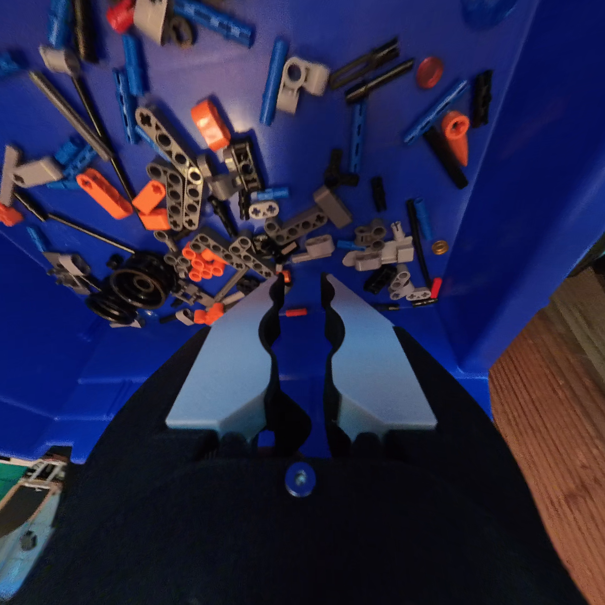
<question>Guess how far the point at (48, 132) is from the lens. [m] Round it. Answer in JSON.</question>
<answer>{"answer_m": 0.11}</answer>
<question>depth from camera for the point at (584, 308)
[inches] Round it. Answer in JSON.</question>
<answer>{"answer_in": 13}</answer>
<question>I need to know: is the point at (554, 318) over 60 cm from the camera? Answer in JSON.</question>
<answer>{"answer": false}</answer>
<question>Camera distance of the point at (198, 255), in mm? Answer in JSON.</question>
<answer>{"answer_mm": 151}</answer>
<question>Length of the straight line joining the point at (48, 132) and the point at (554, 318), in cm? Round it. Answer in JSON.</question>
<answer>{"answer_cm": 46}</answer>
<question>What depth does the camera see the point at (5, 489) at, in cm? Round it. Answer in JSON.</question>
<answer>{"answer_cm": 185}</answer>
